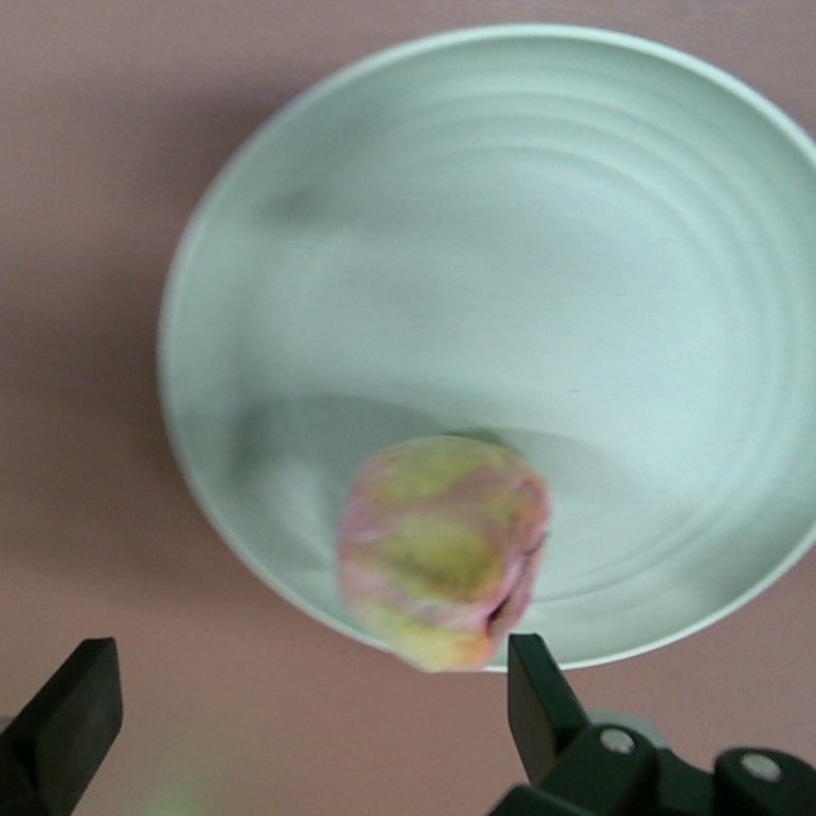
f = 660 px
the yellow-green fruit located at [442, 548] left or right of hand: right
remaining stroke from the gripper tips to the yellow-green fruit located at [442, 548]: 2.7 cm
